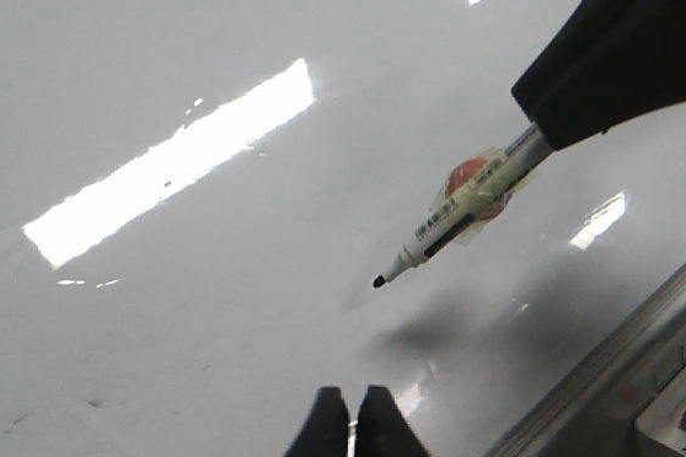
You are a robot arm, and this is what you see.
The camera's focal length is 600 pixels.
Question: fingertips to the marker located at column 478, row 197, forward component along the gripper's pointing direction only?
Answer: 140 mm

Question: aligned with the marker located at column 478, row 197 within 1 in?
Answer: No

